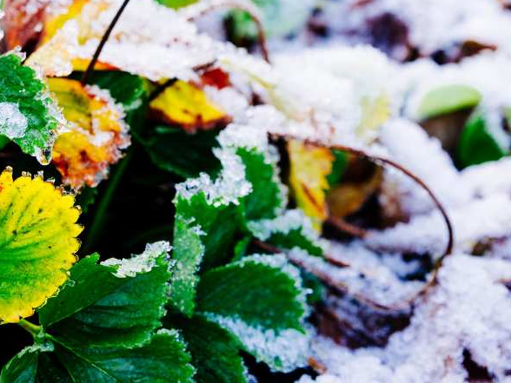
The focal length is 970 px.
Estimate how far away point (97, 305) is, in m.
0.217
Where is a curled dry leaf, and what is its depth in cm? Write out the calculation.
Pixel: (87, 133)
Opposite edges: (82, 83), (91, 186)
Size in the image = √((91 − 82)² + (186 − 83)²) = 103 px
True size ≈ 2.5 cm
Depth = focal length × true size ÷ size in the image = 970 × 2.5 ÷ 103 = 23.5 cm
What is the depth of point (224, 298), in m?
0.246
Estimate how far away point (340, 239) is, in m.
0.316
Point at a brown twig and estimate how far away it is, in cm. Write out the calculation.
Pixel: (411, 177)
Opposite edges: (279, 134), (449, 254)
Size in the image = √((449 − 279)² + (254 − 134)²) = 208 px
True size ≈ 5.6 cm
Depth = focal length × true size ÷ size in the image = 970 × 5.6 ÷ 208 = 26.1 cm
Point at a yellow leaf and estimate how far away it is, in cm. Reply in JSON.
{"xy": [1, 250], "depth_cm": 20.7}
